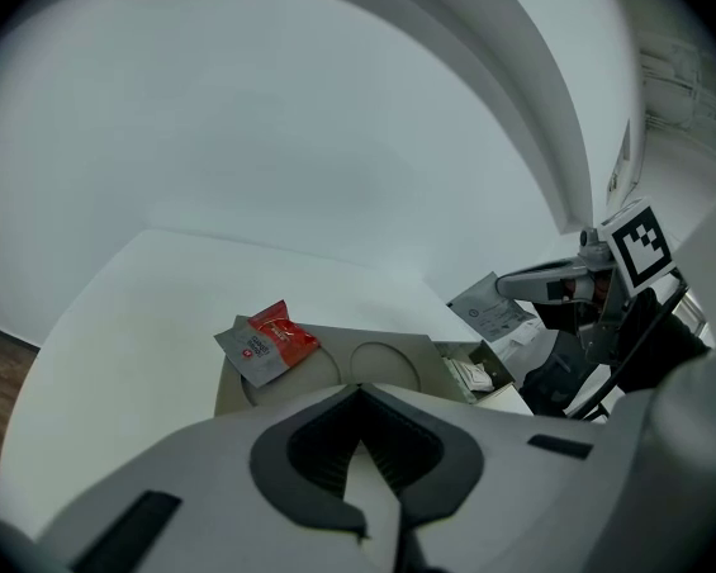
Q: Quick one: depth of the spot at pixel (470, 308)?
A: Approximately 8 inches.
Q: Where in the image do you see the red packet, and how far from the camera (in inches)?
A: (270, 340), 6 inches
